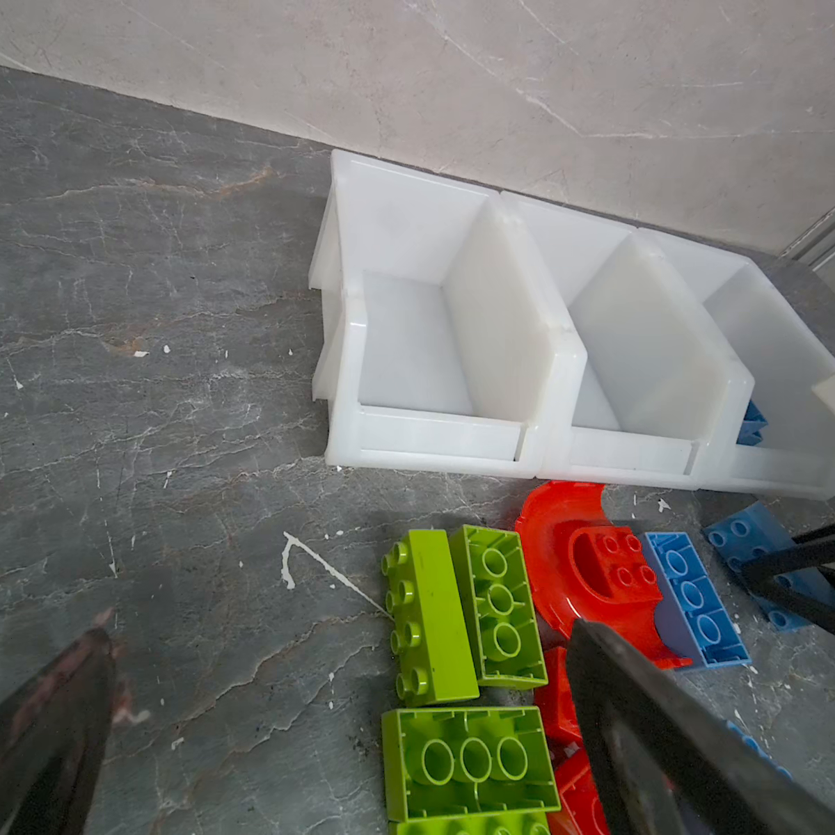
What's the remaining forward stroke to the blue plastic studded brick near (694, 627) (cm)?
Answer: approximately 10.2 centimeters
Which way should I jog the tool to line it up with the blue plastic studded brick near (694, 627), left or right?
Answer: right
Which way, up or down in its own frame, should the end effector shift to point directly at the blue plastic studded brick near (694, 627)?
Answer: down
